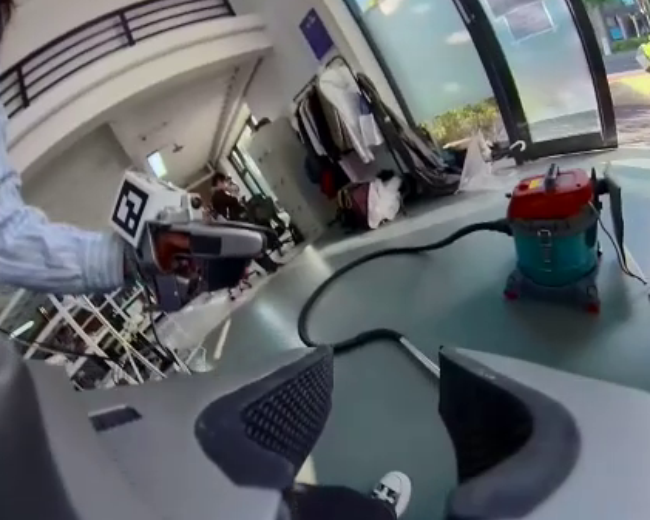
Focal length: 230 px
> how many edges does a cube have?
12 edges
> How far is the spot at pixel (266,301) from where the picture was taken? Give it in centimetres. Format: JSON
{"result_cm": 229}
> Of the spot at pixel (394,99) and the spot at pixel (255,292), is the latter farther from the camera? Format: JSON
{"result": true}
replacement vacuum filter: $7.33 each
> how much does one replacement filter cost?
one replacement filter costs $7.33.
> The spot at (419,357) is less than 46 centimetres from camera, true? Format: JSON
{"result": false}
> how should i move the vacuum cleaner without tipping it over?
roll it gently, don't yank the hose
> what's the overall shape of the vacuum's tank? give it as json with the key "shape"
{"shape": "cylinder"}
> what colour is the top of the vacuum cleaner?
red
